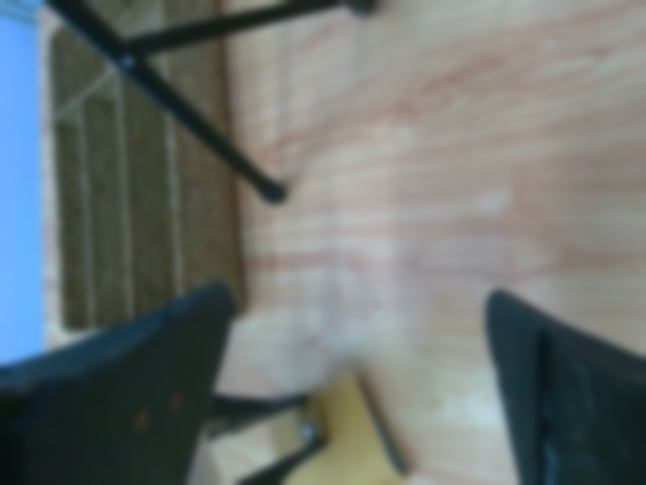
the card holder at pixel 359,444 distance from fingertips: 188 millimeters
